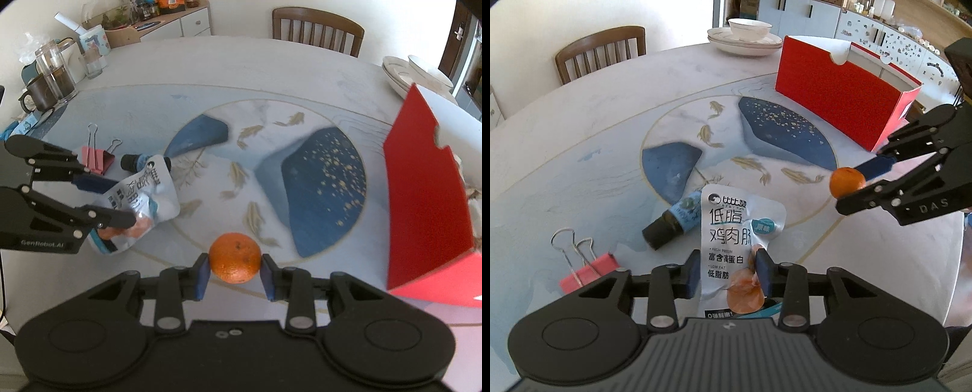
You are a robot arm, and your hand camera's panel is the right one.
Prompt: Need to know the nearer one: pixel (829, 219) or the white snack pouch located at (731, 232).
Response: white snack pouch located at (731, 232)

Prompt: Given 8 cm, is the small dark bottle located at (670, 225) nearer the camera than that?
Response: Nope.

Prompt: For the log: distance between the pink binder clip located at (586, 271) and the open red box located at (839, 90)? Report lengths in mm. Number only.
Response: 370

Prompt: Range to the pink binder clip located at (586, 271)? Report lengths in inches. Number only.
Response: 5.4

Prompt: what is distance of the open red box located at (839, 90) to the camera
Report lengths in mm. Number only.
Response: 274

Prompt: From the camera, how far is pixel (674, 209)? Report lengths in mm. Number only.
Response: 177

